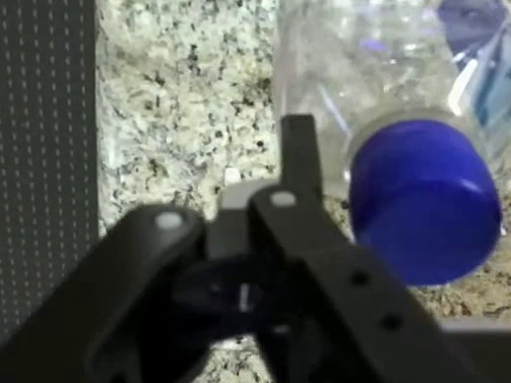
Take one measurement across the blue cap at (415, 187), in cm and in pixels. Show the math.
True span ≈ 3.3 cm
Edge pixels: (390, 125), (453, 281)
Apparent span = sqrt((453 - 390)^2 + (281 - 125)^2) = 168 px
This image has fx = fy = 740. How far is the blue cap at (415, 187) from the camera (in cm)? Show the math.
Distance = focal length * true span / apparent span = 740 * 3.3 / 168 = 14.5 cm
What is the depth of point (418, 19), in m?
0.177
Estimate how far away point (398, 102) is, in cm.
16.3
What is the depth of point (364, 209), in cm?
14.5
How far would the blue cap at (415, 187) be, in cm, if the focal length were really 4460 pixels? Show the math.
Distance = focal length * true span / apparent span = 4460 * 3.3 / 168 = 87.6 cm
